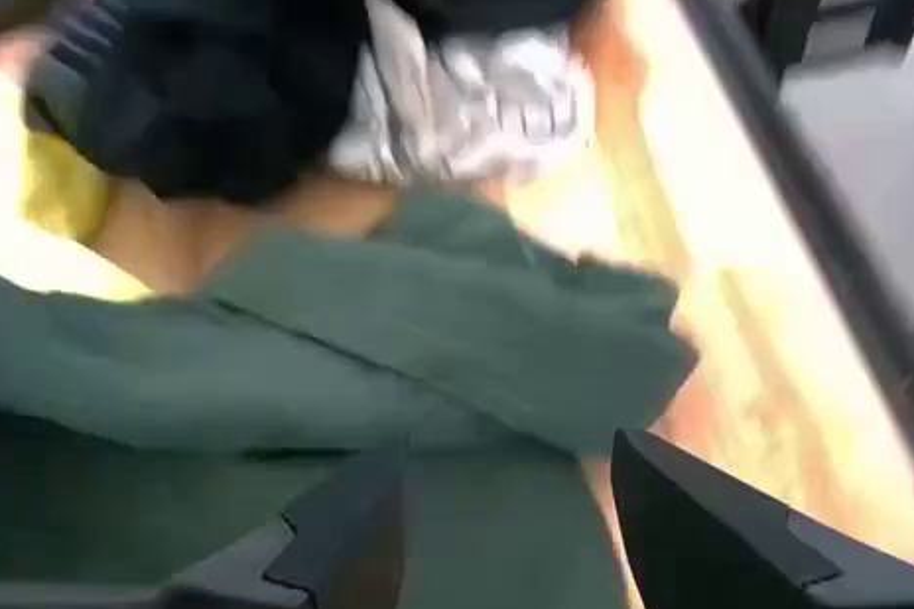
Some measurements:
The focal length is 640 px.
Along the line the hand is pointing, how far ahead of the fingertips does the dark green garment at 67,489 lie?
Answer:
2.0in from the fingertips.
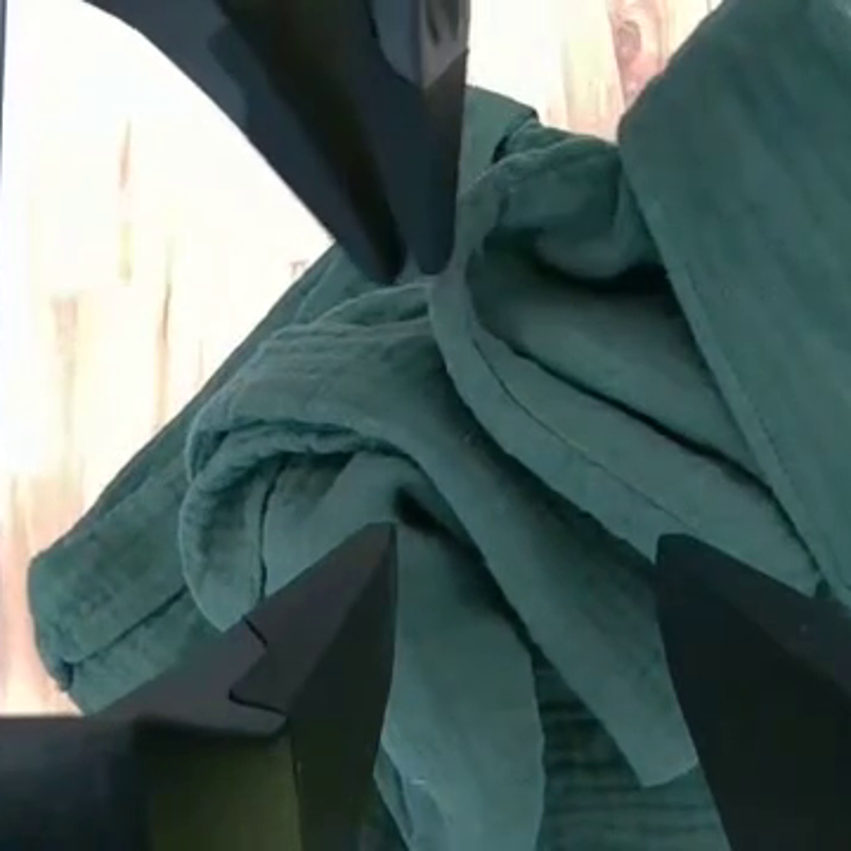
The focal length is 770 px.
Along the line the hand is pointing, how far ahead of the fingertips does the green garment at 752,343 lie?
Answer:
1.5in from the fingertips.
